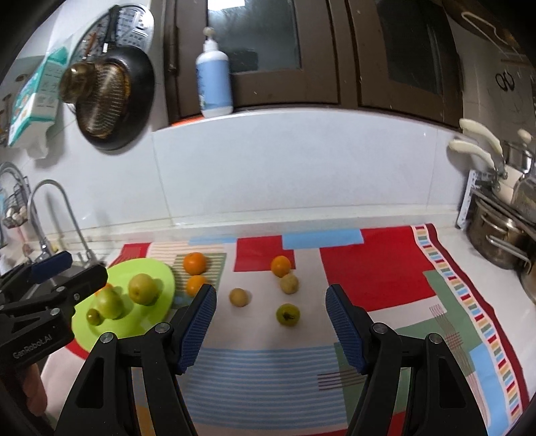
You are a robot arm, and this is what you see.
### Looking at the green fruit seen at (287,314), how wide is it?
Probably around 0.030 m.

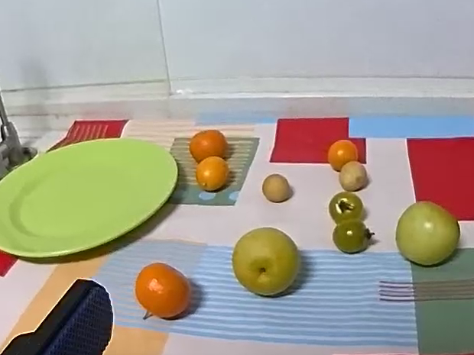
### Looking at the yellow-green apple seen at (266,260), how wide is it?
Probably around 0.049 m.

